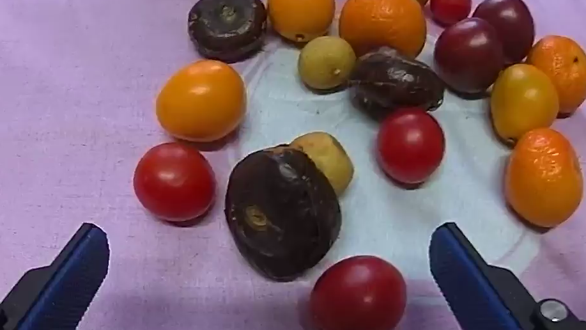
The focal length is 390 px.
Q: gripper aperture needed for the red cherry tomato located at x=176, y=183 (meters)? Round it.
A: 0.03 m.
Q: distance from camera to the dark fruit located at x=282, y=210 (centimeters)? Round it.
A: 12 cm.
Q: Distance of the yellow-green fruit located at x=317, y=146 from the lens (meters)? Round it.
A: 0.15 m.
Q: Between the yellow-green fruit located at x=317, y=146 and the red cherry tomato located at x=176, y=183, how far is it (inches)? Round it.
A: 2 in.
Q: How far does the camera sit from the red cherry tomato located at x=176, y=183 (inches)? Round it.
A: 5 in.
